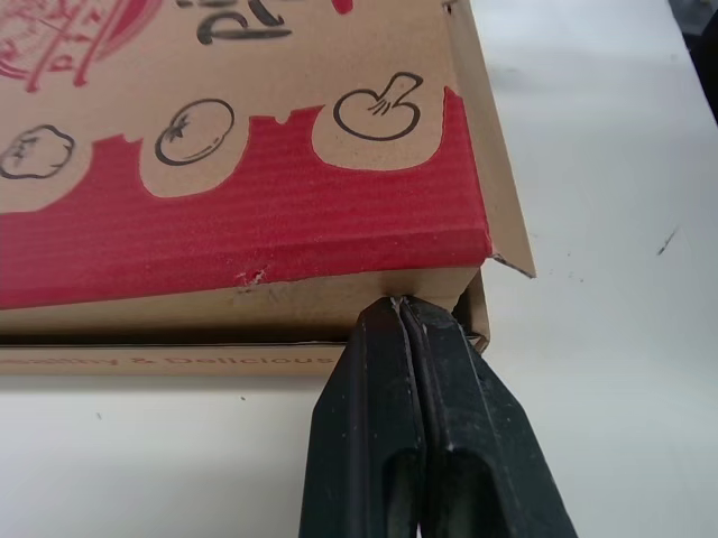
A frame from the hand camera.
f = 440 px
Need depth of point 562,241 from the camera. 0.180 m.
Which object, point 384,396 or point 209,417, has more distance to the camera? Point 209,417.
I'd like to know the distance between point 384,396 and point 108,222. 0.080 m.
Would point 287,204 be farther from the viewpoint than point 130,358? No.
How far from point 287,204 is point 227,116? 0.036 m.
